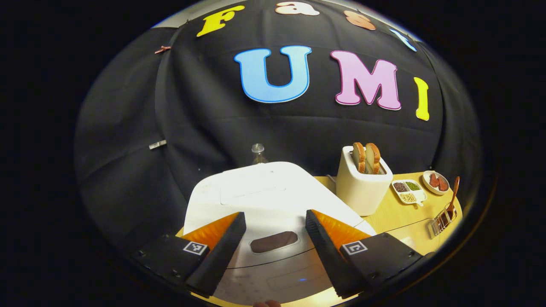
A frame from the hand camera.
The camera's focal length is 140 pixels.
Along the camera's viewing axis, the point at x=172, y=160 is 64 cm out.
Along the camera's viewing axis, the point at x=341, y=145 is 54 cm out.
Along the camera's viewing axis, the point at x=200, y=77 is 49 cm out.
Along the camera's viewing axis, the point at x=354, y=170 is 29 cm out.
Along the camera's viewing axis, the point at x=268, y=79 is 48 cm out.
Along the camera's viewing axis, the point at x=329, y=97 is 47 cm out.
